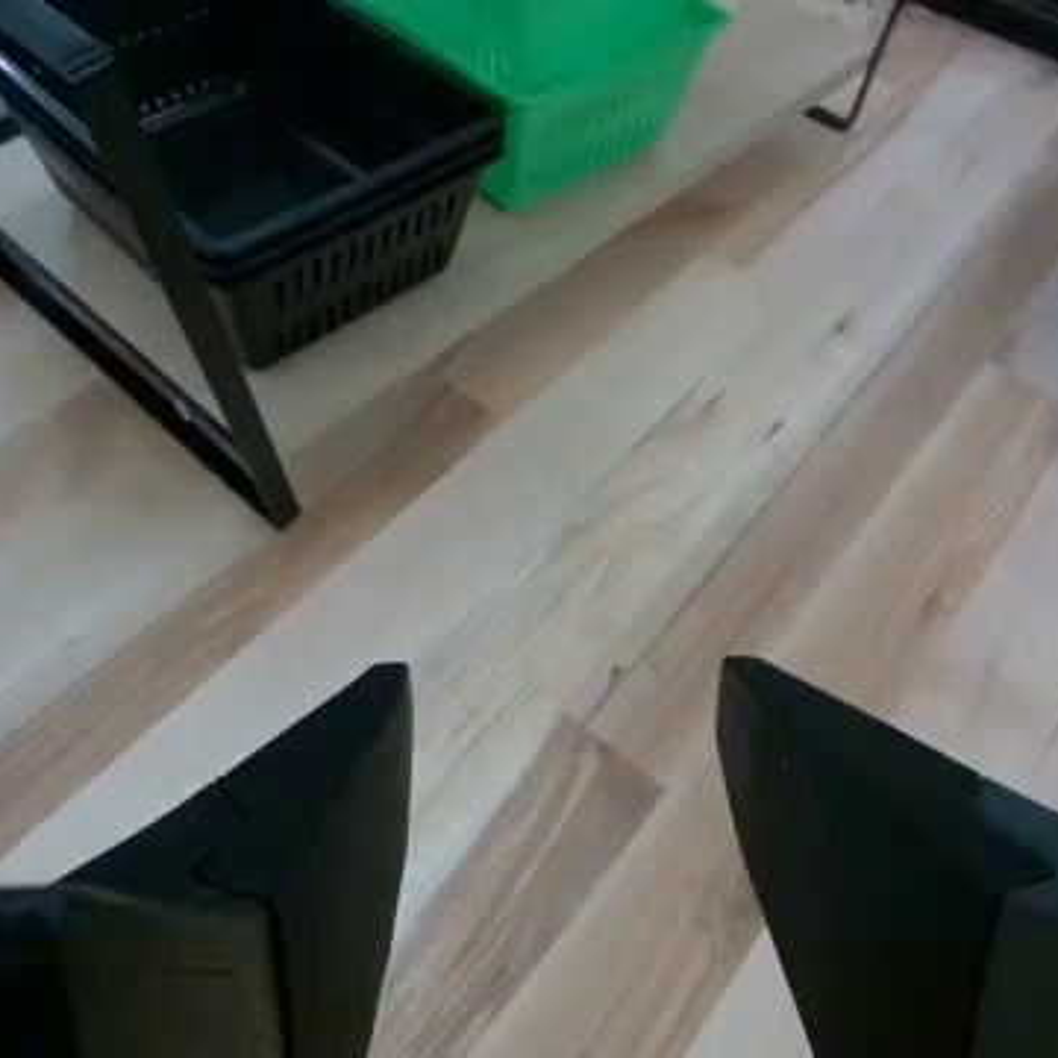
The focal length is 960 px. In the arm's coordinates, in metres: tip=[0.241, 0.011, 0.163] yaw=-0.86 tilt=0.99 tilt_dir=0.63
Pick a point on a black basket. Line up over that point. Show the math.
Black basket: pixel (327, 145)
Where the gripper would land: (441, 1007)
Offset right in the image ≈ -0.054 m
Offset up in the image ≈ 0.285 m
Image right, in the arm's axes = (cos(yaw), sin(yaw)) = (cos(-0.86), sin(-0.86)) = (0.652, -0.758)
Image up, in the arm's axes = (-sin(yaw), cos(yaw)) = (0.758, 0.652)
Move = offset right · image right + offset up · image up = -0.054 · (0.652, -0.758) + 0.285 · (0.758, 0.652) = (0.181, 0.227) m
New position = tip + move = (0.241, 0.011) + (0.181, 0.227) = (0.422, 0.238) m
Distance to move = √(0.181² + 0.227²) = 0.290 m
Lined up already (within 0.02 m)? 0.290 ≥ 0.02, so no
